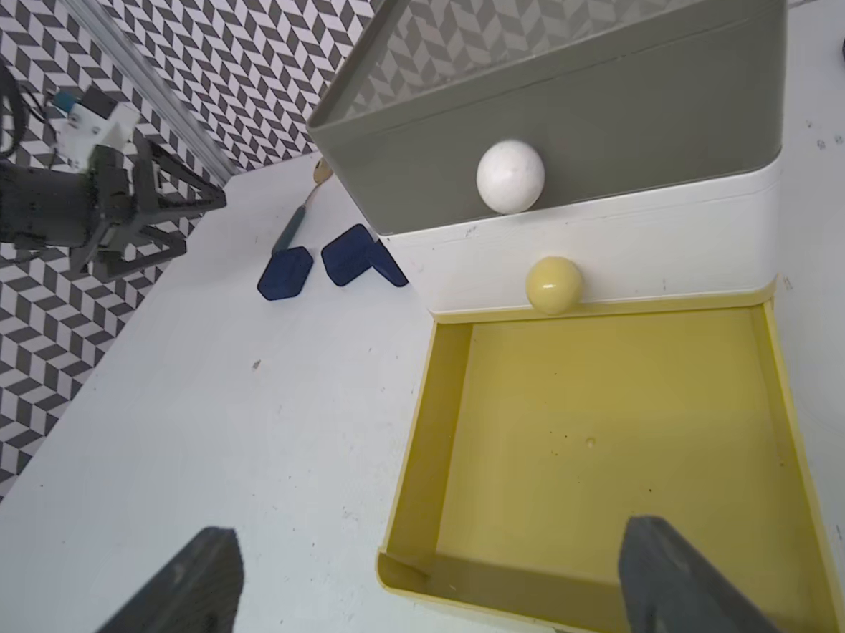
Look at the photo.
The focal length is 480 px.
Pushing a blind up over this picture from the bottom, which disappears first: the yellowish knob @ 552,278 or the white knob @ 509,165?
the yellowish knob
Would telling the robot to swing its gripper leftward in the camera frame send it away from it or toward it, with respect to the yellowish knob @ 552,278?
away from it
